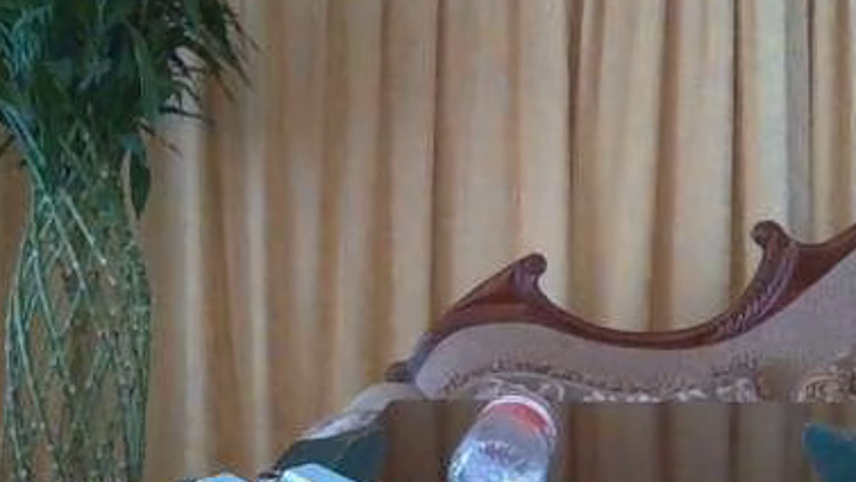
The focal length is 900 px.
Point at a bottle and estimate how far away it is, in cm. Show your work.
Pixel: (498, 458)
Opposite edges: (464, 437), (546, 477)
Apparent span = sqrt((546 - 464)^2 + (477 - 437)^2) = 91 px
Actual span: about 6.1 cm
Distance = focal length * actual span / apparent span = 900 * 6.1 / 91 = 60.3 cm
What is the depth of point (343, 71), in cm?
263.4
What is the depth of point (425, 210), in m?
2.640
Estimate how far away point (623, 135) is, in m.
2.644
